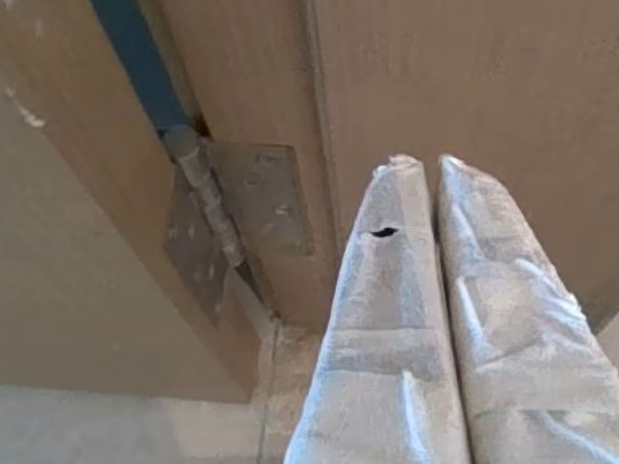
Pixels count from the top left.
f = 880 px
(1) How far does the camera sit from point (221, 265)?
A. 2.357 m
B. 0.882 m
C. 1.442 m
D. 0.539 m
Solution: D.
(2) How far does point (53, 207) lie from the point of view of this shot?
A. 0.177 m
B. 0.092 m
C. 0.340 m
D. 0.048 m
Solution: C.
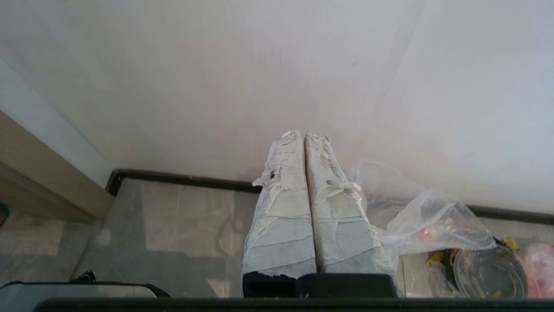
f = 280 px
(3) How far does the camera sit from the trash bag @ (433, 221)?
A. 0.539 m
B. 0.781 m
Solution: A.
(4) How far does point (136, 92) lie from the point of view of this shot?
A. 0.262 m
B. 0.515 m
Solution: B.
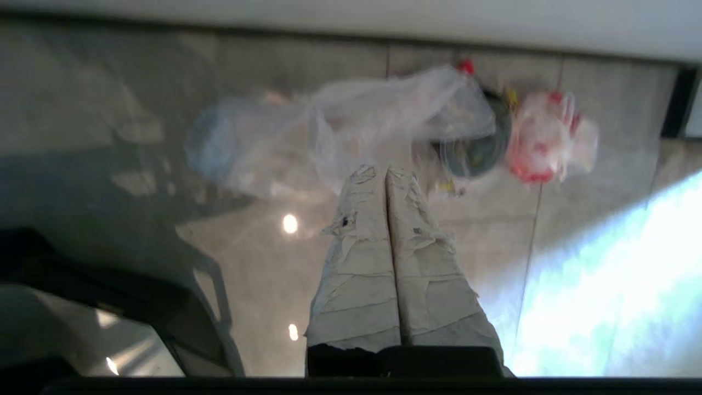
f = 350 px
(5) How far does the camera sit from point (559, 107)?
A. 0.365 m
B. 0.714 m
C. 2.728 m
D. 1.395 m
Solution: B.
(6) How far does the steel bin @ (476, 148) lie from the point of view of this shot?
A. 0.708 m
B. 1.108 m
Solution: A.
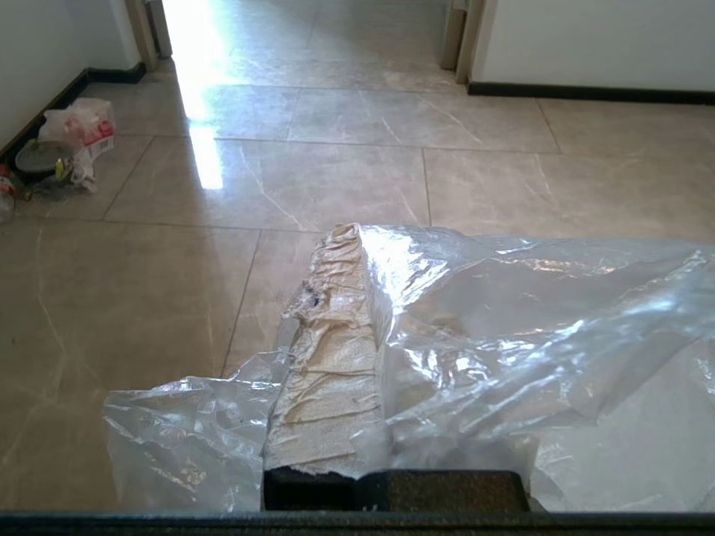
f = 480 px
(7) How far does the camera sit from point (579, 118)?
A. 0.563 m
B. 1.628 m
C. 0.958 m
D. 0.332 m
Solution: B.
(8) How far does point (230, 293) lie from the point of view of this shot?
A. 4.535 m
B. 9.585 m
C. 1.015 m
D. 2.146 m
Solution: C.
